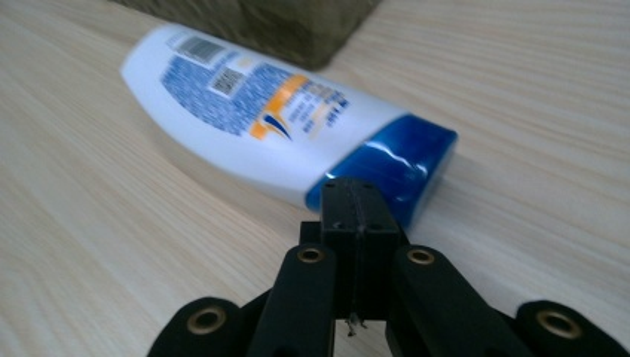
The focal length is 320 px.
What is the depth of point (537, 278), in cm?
11.7
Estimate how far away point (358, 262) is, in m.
0.077
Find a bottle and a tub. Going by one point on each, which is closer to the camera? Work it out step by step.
Bottle: pixel (253, 112), depth ~ 13.6 cm
Tub: pixel (266, 23), depth ~ 17.7 cm
Compare the depths: 13.6 < 17.7
Answer: bottle
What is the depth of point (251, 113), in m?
0.135
